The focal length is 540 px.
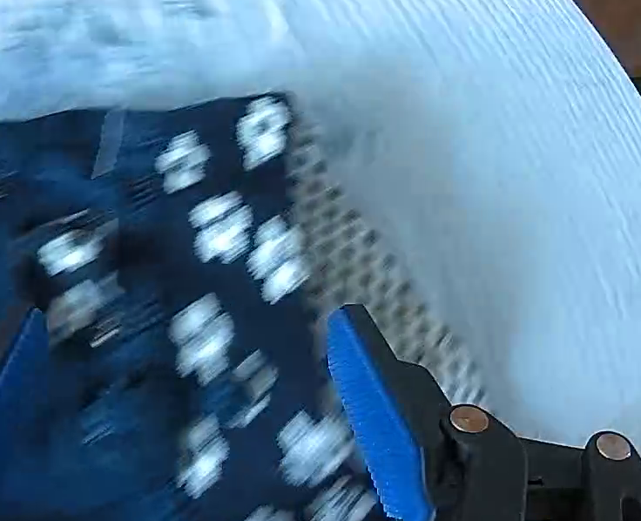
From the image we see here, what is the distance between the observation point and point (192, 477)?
0.518 ft

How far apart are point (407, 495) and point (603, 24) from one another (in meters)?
0.77

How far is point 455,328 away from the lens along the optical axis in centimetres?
22.6

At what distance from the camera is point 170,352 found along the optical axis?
0.17m

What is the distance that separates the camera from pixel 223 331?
0.568 ft

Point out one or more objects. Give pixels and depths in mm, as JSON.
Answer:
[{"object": "white waffle-textured strip", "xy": [370, 244], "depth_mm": 218}]

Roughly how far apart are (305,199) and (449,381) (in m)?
0.10

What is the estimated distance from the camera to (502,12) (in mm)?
295

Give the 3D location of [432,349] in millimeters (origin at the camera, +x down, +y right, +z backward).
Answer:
(37, 47, -217)

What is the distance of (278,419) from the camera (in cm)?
16.9

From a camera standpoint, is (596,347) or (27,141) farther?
(596,347)

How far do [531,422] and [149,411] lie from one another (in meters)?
0.16

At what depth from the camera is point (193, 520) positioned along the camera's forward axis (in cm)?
15.5

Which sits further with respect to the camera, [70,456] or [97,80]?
[97,80]

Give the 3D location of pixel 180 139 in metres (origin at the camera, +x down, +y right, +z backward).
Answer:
(-0.046, -0.053, -0.195)

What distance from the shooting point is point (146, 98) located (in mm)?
223

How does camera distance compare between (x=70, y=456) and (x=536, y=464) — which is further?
(x=70, y=456)

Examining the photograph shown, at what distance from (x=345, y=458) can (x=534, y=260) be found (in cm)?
13.3
